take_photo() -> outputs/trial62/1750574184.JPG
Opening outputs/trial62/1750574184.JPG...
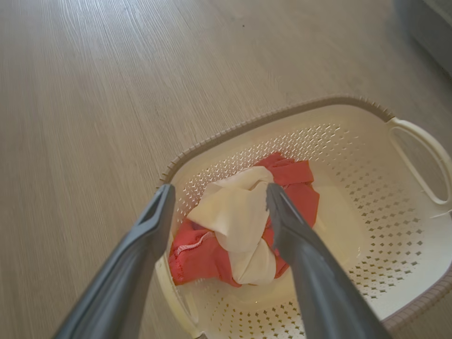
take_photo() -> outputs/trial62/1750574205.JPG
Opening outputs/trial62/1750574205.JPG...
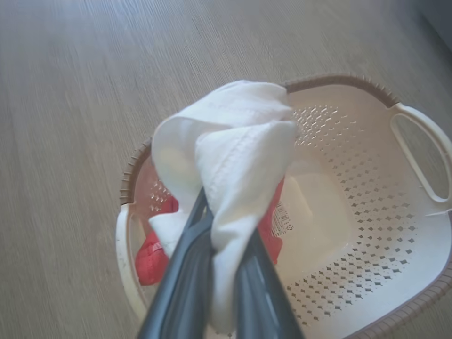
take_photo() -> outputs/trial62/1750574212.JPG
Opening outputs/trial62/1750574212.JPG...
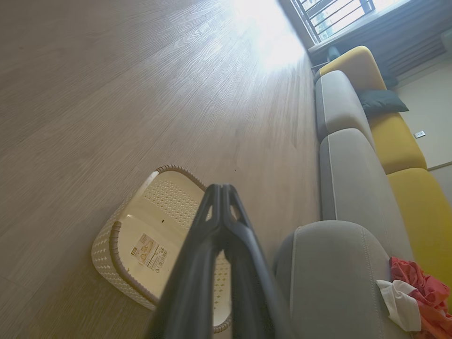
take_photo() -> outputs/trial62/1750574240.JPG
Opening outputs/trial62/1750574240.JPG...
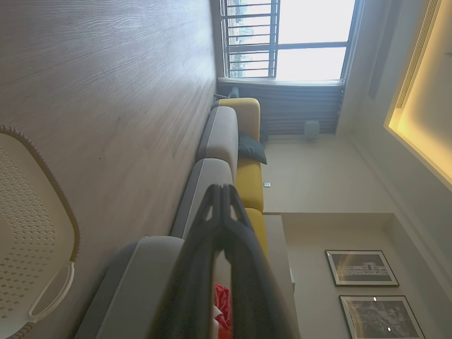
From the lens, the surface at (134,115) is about 1.020 metres away.
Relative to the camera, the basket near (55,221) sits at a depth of 0.452 metres.
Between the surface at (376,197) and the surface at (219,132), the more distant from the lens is the surface at (376,197).
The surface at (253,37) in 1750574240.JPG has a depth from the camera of 3.750 metres.
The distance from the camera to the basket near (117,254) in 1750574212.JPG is 0.335 metres.
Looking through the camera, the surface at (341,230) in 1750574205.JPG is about 0.338 metres away.
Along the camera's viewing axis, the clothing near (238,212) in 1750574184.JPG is 0.277 metres out.
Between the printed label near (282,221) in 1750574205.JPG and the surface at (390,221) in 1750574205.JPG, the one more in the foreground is the surface at (390,221) in 1750574205.JPG.
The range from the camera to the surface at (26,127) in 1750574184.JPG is 0.466 metres.
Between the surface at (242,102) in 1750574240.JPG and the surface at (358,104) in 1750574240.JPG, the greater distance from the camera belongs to the surface at (358,104) in 1750574240.JPG.
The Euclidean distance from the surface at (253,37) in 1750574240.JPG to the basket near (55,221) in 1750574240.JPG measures 4.111 metres.
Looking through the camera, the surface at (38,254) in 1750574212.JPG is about 0.379 metres away.
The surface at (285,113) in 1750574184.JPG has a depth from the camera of 0.272 metres.
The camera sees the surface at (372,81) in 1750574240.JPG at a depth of 3.786 metres.
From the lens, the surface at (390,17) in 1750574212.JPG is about 3.007 metres away.
